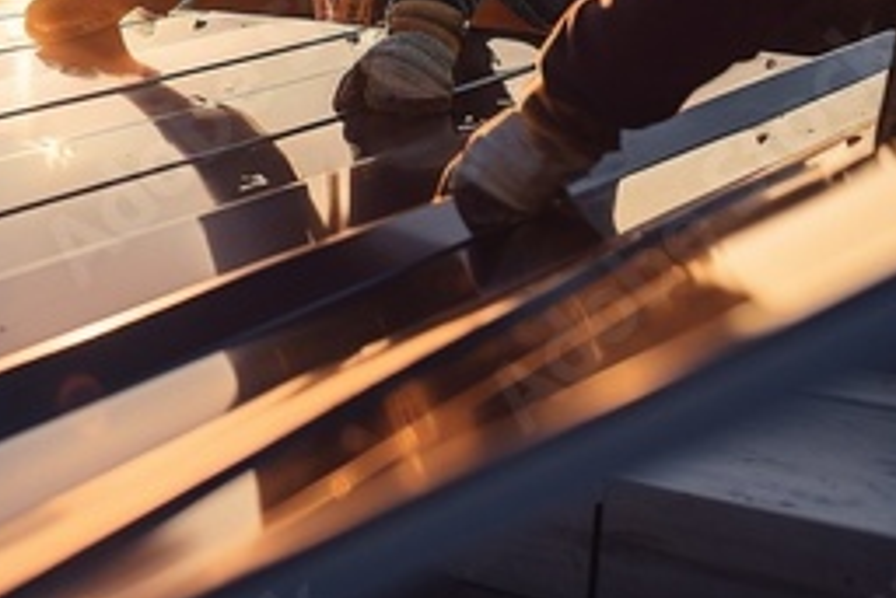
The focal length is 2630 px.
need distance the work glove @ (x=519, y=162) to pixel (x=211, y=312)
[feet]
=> around 1.2ft
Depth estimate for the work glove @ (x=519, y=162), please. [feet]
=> around 8.0ft
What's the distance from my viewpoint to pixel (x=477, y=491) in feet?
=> around 5.7ft
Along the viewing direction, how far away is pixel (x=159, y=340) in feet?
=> around 7.2ft
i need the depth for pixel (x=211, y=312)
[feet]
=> around 7.4ft
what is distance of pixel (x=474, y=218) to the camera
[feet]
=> around 8.1ft
